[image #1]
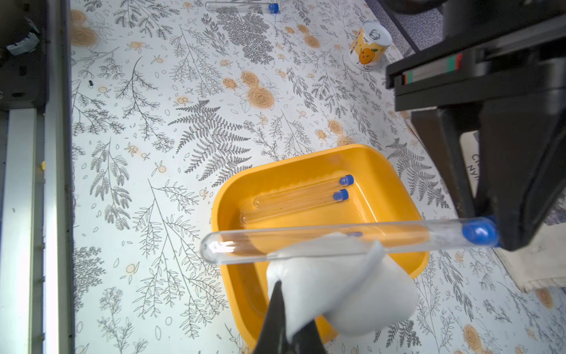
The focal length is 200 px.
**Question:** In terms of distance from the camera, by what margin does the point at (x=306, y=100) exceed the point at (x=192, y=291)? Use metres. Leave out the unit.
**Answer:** 0.164

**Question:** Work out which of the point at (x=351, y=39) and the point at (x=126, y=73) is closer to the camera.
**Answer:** point at (x=126, y=73)

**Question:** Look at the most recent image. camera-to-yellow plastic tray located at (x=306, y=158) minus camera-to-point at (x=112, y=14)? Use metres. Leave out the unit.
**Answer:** -0.079

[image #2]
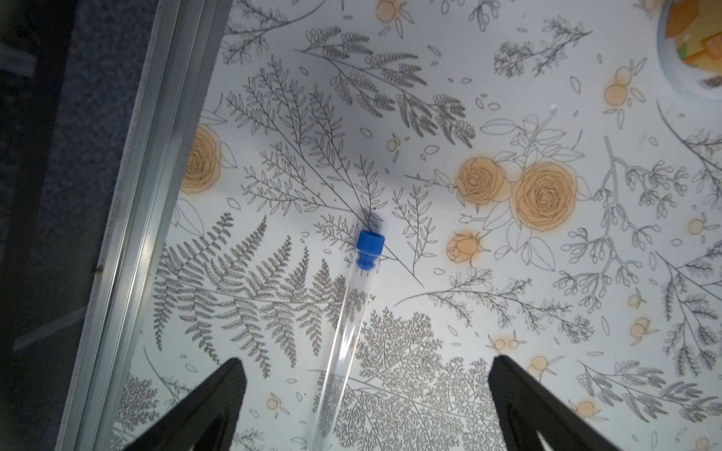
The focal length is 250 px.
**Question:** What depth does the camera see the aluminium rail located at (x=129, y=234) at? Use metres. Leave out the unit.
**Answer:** 0.195

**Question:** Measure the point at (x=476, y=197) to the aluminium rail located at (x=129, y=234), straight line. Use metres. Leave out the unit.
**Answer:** 0.254

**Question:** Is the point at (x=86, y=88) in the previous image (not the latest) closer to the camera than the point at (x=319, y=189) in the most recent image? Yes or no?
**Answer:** no

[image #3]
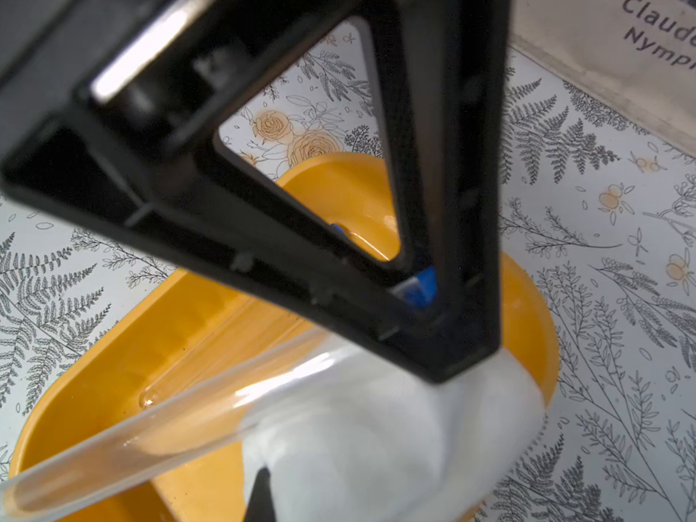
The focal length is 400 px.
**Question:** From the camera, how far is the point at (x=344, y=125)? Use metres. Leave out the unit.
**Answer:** 0.317

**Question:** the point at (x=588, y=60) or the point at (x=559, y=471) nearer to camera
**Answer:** point at (x=559, y=471)

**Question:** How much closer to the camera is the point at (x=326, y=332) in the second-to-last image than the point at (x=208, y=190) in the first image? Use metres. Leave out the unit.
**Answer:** 0.089

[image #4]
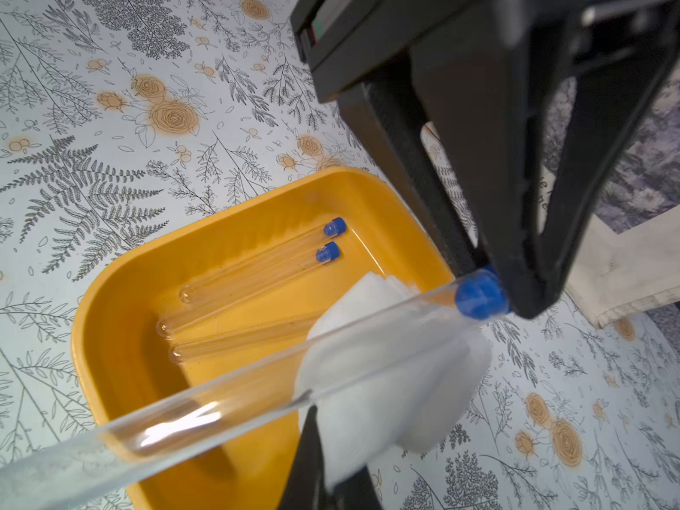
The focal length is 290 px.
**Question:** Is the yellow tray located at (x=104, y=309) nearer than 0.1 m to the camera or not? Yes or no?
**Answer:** no

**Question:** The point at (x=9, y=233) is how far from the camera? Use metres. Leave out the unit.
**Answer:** 0.199

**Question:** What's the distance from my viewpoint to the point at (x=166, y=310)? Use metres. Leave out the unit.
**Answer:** 0.213

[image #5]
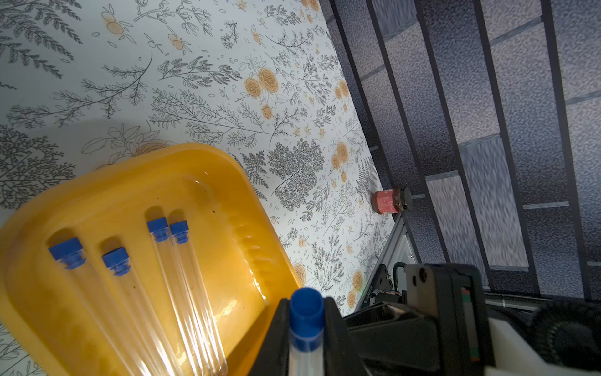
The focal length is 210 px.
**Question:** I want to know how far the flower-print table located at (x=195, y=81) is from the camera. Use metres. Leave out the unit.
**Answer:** 0.263

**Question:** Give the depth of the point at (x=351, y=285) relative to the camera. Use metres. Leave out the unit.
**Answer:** 0.427

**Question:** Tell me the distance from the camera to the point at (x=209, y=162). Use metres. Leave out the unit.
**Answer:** 0.211

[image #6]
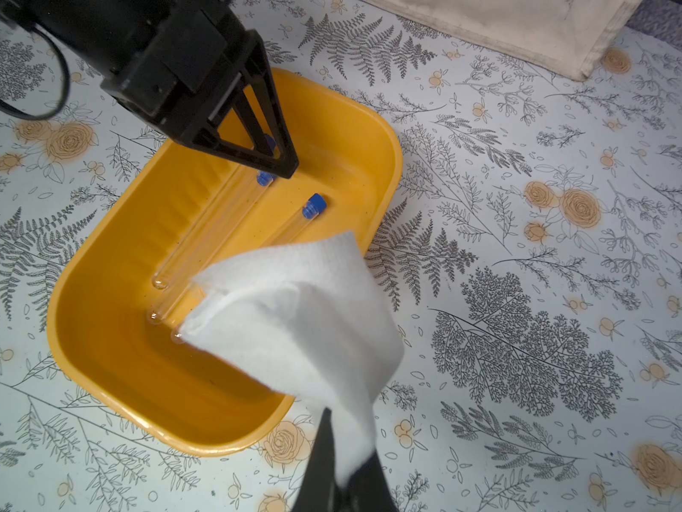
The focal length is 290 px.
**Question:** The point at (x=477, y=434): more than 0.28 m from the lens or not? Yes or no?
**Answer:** no

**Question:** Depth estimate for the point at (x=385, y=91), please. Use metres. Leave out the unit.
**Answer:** 0.316

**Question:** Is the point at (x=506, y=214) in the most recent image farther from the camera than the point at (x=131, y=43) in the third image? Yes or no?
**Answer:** yes

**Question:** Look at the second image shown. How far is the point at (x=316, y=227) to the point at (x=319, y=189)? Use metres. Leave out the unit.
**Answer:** 0.022

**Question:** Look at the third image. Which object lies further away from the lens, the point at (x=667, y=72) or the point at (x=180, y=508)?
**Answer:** point at (x=667, y=72)

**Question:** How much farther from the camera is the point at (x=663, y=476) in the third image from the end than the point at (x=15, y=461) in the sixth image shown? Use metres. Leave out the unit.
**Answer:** 0.135

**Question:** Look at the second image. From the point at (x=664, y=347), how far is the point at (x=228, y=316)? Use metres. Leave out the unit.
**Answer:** 0.288

